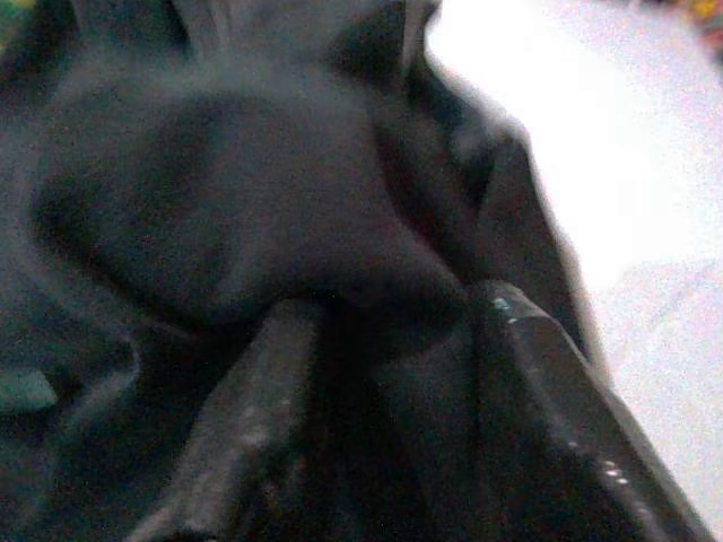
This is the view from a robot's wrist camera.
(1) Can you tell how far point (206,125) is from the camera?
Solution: Its depth is about 8.4 centimetres.
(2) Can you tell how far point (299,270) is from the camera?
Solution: Its depth is about 7.8 centimetres.
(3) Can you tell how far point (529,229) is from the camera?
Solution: Its depth is about 11.6 centimetres.
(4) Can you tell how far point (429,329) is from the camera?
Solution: Its depth is about 8.6 centimetres.
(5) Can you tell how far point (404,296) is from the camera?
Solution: Its depth is about 8.3 centimetres.
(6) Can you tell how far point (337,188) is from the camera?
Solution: Its depth is about 8.2 centimetres.
